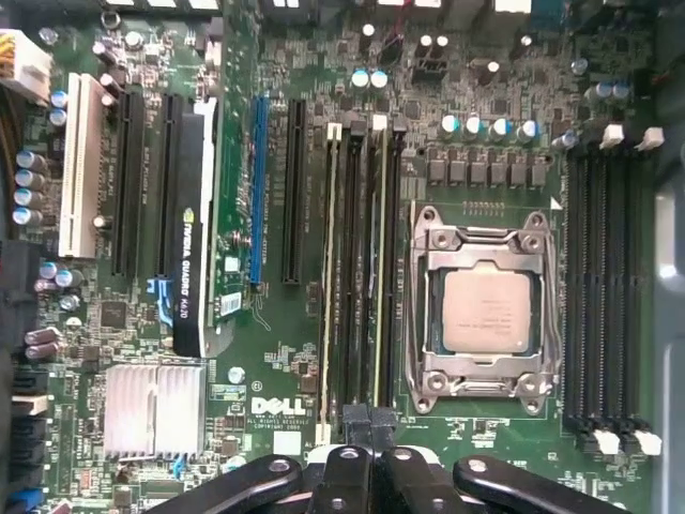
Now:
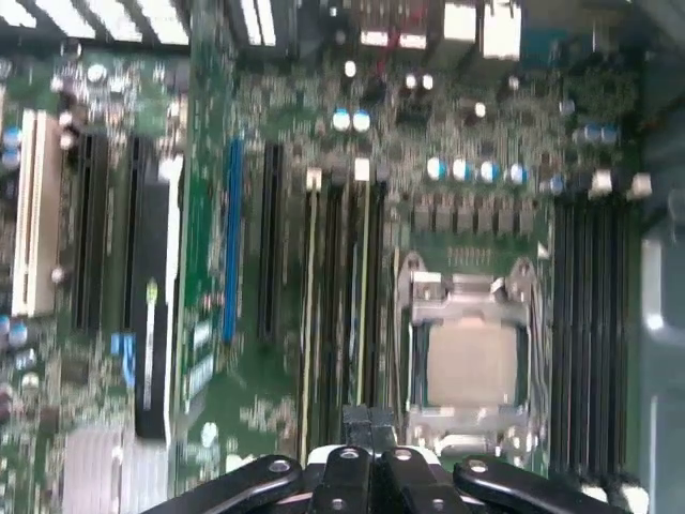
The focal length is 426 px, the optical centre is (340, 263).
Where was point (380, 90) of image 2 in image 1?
[397, 51]
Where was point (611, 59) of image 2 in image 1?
[623, 17]
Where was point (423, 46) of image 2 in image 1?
[437, 5]
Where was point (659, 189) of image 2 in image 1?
[673, 142]
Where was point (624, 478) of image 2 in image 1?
[637, 424]
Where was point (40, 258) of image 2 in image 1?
[84, 206]
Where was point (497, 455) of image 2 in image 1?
[511, 400]
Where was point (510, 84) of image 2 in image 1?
[522, 42]
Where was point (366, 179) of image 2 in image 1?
[384, 128]
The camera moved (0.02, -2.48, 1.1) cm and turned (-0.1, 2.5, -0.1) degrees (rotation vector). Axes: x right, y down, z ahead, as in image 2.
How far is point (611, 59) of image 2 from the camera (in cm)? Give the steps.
In image 1: (623, 17)
Lens distortion: small
Corrected for the turn = (623, 17) rotated by (0.1, -2.5, 0.1) degrees = (598, 23)
Disparity in y = 23 − 59 = -36 px
Pixels from centre = 23 − 263 = -240 px
Depth = (focal length × move down − pixels from centre × move ahead) ÷ disparity = (426 × (-2.48) − (-240) × 1.1) ÷ (-36) = (-1056.48 − (-264)) ÷ (-36) = -792.48 ÷ (-36) = 22.0 cm
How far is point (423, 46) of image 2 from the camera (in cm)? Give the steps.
In image 1: (437, 5)
Lens distortion: small
Corrected for the turn = (437, 5) rotated by (0.1, -2.5, 0.1) degrees = (418, 6)
Disparity in y = 6 − 46 = -40 px
Pixels from centre = 6 − 263 = -257 px
Depth = (focal length × move down − pixels from centre × move ahead) ÷ disparity = (426 × (-2.48) − (-257) × 1.1) ÷ (-40) = (-1056.48 − (-282.7)) ÷ (-40) = -773.78 ÷ (-40) = 19.3 cm
